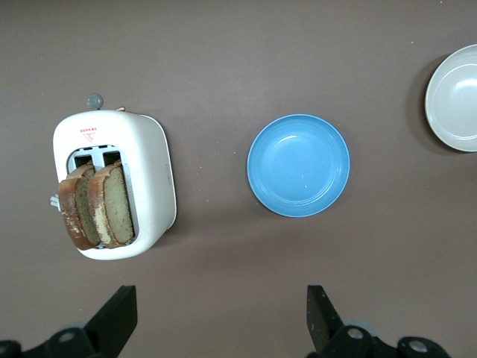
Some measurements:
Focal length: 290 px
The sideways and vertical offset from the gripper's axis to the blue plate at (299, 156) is 12.4 centimetres right and 7.7 centimetres up.
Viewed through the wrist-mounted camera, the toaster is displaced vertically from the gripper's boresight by 10.3 centimetres up.
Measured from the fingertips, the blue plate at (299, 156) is 43.5 centimetres away.
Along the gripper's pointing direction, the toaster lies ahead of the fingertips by 25.1 centimetres.
